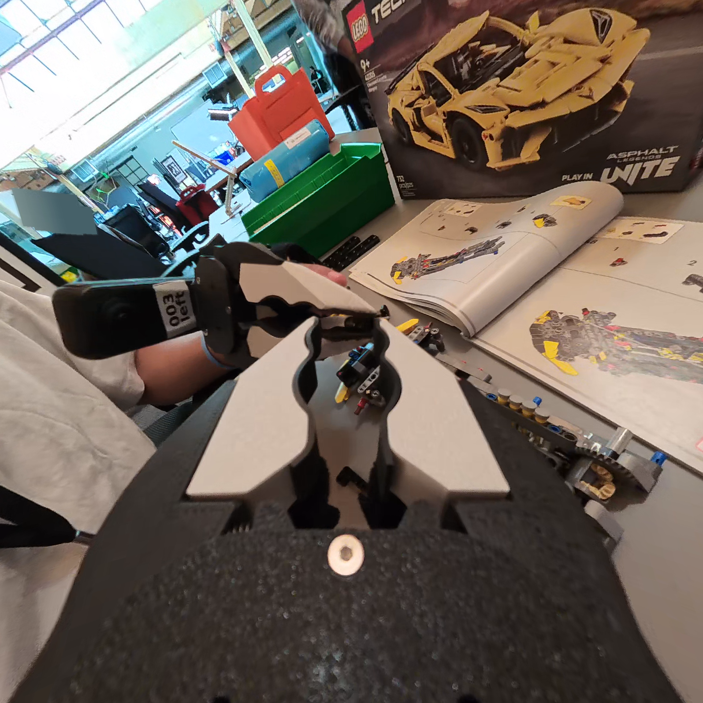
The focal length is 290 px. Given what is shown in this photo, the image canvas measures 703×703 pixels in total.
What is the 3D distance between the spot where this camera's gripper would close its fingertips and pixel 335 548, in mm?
113

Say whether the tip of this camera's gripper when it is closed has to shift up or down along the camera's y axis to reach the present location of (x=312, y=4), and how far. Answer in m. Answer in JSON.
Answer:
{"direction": "up", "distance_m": 1.465}

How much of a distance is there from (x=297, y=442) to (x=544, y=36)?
1.345 ft

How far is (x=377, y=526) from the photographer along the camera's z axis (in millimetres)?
211

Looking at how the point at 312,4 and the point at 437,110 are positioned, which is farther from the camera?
the point at 312,4

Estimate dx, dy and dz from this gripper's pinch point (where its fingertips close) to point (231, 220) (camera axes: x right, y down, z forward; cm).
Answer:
(-50.9, -54.5, 110.6)

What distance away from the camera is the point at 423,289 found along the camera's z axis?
0.325 m

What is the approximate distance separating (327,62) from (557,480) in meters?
2.074

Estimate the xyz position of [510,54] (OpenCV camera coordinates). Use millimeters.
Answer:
(158, -295, 293)

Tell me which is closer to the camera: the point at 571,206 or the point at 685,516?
the point at 685,516

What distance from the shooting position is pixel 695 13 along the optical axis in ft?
0.672

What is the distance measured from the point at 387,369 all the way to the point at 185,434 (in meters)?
0.064

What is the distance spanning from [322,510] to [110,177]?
22.225ft

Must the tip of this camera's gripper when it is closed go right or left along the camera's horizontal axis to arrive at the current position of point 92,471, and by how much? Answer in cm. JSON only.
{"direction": "left", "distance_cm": 23.0}

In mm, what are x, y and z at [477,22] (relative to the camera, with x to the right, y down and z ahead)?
(126, -329, 296)

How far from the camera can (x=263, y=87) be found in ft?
3.727

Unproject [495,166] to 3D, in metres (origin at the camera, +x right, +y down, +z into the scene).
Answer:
(0.187, -0.240, 0.382)

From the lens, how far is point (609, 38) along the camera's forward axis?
240mm

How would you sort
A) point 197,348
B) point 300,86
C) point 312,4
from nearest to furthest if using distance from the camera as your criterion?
point 197,348 < point 300,86 < point 312,4

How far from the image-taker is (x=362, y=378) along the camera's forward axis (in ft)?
0.946

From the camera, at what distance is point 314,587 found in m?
0.046

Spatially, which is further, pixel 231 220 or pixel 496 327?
pixel 231 220

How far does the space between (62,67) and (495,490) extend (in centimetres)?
690.0

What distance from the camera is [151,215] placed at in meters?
4.584

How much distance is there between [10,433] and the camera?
0.748 ft

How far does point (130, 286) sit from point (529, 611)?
0.231 meters

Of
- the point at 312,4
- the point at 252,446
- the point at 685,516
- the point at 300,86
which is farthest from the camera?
the point at 312,4
